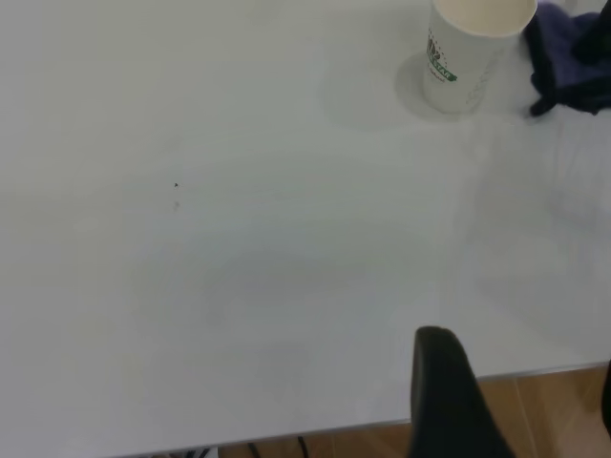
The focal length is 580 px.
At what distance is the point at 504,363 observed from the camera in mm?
477

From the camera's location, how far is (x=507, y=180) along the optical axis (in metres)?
0.552

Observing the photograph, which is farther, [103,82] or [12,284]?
[103,82]

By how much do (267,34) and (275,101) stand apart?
3.54 inches

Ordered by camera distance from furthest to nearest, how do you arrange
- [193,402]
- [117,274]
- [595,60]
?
[595,60]
[117,274]
[193,402]

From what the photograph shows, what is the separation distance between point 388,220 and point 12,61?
0.422 m

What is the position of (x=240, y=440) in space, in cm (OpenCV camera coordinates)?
(-5.5, 15.7, 45.2)

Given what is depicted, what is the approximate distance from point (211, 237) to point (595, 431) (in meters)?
1.098

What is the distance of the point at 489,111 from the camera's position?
23.14 inches

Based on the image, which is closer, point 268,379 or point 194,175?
point 268,379

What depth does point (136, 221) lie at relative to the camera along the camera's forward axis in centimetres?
53.2

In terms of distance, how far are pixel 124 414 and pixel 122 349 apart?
5.2 cm

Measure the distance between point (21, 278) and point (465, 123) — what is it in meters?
0.434

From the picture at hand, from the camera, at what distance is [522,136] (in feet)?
1.883

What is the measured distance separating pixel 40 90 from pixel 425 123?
38.8 cm

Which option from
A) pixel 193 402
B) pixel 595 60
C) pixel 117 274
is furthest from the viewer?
pixel 595 60

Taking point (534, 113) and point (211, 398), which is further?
point (534, 113)

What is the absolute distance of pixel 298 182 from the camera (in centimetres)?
55.1

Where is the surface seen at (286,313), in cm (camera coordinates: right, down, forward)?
(-2.1, 6.6, 49.5)

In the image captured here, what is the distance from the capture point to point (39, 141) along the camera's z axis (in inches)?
22.41

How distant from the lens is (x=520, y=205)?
540mm

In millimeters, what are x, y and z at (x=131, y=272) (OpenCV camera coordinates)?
(-157, 32, 510)

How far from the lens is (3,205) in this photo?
21.20 inches
